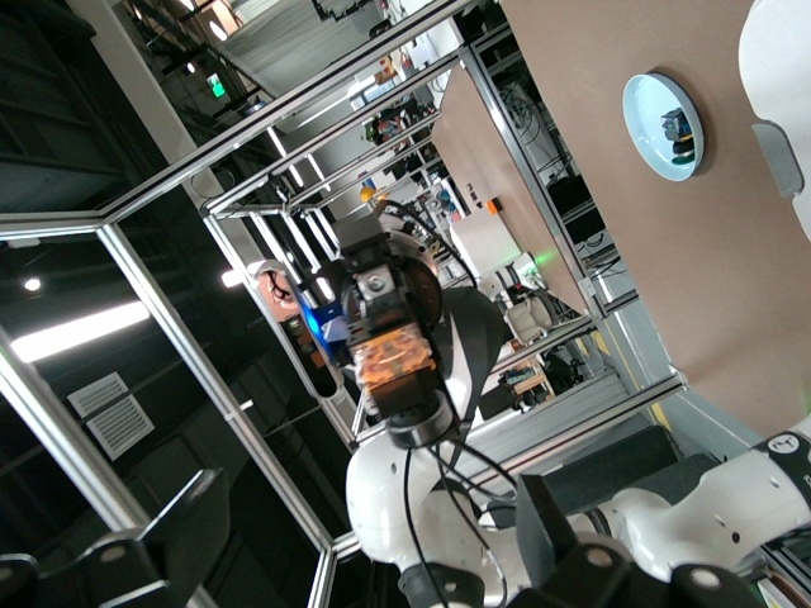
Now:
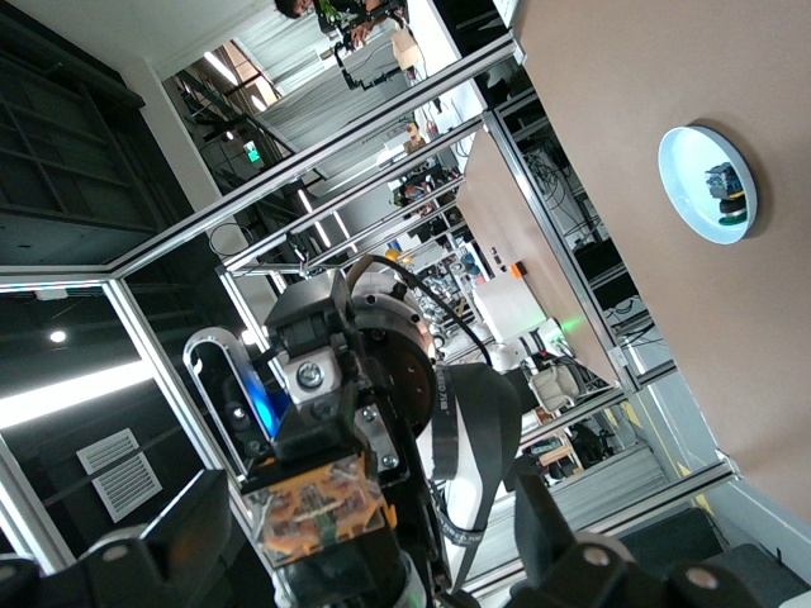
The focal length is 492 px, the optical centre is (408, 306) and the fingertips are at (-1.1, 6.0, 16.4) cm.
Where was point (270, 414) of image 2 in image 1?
[316, 323]
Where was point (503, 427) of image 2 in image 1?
[488, 335]
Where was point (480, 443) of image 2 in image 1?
[471, 348]
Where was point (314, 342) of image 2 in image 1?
[374, 262]
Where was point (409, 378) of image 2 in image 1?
[423, 291]
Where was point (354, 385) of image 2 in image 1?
[402, 288]
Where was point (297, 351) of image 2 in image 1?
[364, 268]
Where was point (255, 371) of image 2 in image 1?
[305, 291]
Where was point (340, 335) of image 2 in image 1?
[388, 257]
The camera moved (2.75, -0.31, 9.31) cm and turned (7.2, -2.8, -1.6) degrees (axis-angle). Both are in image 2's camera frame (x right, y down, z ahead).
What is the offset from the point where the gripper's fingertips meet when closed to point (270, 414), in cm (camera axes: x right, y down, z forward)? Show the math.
Same point in image 1: (316, 323)
Lens distortion: small
Corrected for the turn = (316, 323) rotated by (-7.2, 2.8, 1.6) degrees = (338, 383)
Disparity in x = 338 - 270 = 68 px
Pixels from centre = 338 - 408 = -70 px
Depth = (focal length * move right - pixels from centre * move ahead) / disparity = (492 * 2.75 - (-70) * 9.31) / 68 = (1353 - (-651.7)) / 68 = 2004.7 / 68 = 29.5 cm
Right of the camera = (x - centre x) * depth / focal length = (270 - 408) * 29.5 / 492 = -8.3 cm
Down from the camera = (y - centre y) * depth / focal length = (414 - 306) * 29.5 / 492 = 6.5 cm
From the fingertips = (right, down, depth) - fingertips = (-8.3, 6.5, 29.5) - (-1.1, 6.0, 16.4) = (-7.2, 0.5, 13.1) cm
Between the fingers? no
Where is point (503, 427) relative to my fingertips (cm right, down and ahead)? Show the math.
Same point in image 1: (488, 335)
Lens distortion: small
Corrected for the turn = (488, 335) rotated by (-7.2, 2.8, 1.6) degrees = (513, 401)
Disparity in y = 401 - 427 = -26 px
Pixels from centre = 401 - 306 = 95 px
Depth = (focal length * move down - pixels from centre * move ahead) / disparity = (492 * (-0.31) - 95 * 9.31) / (-26) = (-152.52 - 884.45) / (-26) = -1036.97 / (-26) = 39.9 cm
Right of the camera = (x - centre x) * depth / focal length = (503 - 408) * 39.9 / 492 = 7.7 cm
Down from the camera = (y - centre y) * depth / focal length = (427 - 306) * 39.9 / 492 = 9.8 cm
From the fingertips = (right, down, depth) - fingertips = (7.7, 9.8, 39.9) - (-1.1, 6.0, 16.4) = (8.8, 3.8, 23.5) cm
Between the fingers? no
